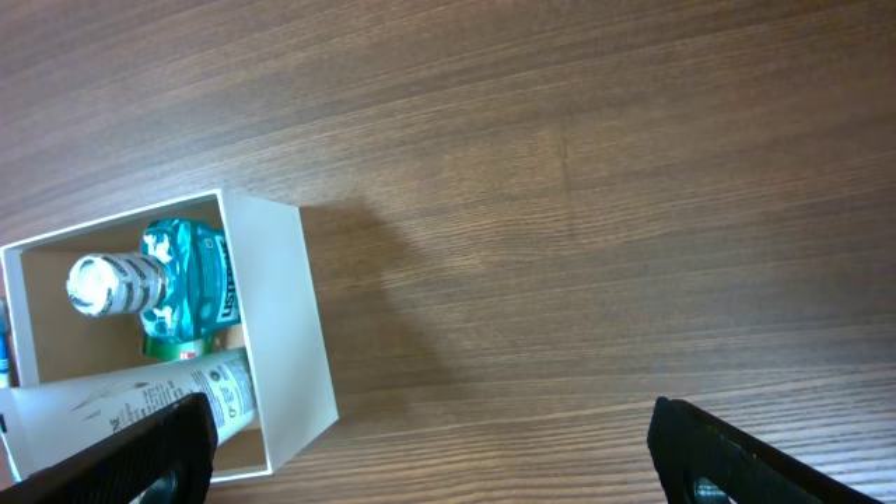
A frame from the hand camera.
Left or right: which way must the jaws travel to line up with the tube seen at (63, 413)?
Easy: left.
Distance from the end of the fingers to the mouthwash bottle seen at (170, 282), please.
About 22.4 centimetres.
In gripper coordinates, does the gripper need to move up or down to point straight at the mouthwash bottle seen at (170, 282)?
You'd move down.
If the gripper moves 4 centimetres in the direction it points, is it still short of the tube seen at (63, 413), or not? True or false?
true
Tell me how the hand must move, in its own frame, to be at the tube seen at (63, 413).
Move the gripper 17.4 centimetres to the left, 8.2 centimetres down and 8.3 centimetres forward.
